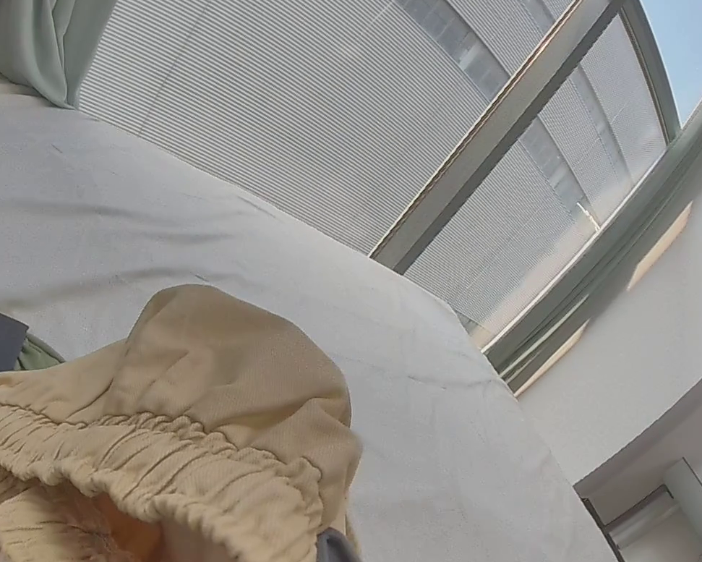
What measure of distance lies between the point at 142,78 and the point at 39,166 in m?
0.604

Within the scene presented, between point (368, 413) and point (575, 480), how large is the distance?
5.989 ft

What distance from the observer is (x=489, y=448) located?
79.4cm

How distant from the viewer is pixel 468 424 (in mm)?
822

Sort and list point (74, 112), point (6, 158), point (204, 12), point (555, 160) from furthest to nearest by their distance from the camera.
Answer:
point (555, 160) → point (204, 12) → point (74, 112) → point (6, 158)

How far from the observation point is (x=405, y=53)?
1.226 meters

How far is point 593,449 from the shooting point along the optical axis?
1.704 meters

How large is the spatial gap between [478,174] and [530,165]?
312mm

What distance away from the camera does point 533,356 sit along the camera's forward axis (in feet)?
6.711

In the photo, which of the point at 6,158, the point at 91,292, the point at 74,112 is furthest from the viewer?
the point at 74,112

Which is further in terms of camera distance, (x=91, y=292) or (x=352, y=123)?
(x=352, y=123)

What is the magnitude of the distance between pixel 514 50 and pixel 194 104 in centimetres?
121.7

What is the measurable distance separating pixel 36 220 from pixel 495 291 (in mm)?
1970

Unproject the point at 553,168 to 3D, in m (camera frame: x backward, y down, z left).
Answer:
(-1.632, -0.525, -0.929)

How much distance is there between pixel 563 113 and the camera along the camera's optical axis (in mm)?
1476

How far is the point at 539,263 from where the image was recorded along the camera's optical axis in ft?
6.472

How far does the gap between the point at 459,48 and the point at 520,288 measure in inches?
50.27

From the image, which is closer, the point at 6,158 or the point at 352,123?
the point at 6,158

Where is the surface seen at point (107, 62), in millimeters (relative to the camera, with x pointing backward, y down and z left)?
(-866, -652, 662)

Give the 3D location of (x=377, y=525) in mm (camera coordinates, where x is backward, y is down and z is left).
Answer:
(-394, 289, -40)

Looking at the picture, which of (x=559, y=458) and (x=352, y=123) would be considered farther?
(x=559, y=458)

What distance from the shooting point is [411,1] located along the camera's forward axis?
1123 mm

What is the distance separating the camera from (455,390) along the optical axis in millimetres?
933
